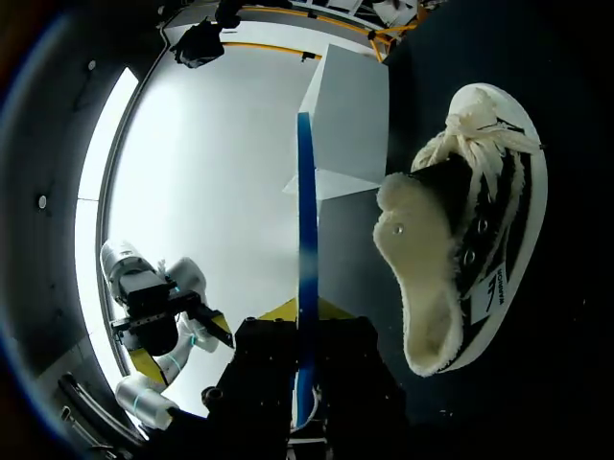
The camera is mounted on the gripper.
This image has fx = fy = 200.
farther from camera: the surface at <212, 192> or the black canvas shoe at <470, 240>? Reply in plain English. Of the two, the surface at <212, 192> and the black canvas shoe at <470, 240>, the farther is the surface at <212, 192>.
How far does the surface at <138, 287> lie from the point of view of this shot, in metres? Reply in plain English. From the lens, the surface at <138, 287> is about 0.181 metres away.
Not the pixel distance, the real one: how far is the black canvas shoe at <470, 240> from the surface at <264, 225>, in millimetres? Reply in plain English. The surface at <264, 225> lies at a distance from the black canvas shoe at <470, 240> of about 1444 millimetres.
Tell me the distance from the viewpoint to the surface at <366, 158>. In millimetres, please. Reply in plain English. The surface at <366, 158> has a depth from the camera of 314 millimetres.
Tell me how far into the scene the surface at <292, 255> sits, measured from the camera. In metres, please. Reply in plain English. The z-distance from the camera to the surface at <292, 255> is 1.531 metres.
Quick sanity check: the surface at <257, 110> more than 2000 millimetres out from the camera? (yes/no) no
